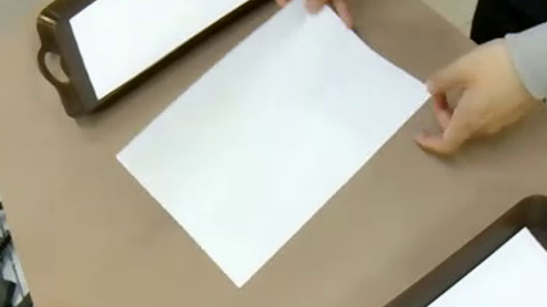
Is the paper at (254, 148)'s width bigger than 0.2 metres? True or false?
true
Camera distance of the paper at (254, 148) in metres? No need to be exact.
~0.61 metres
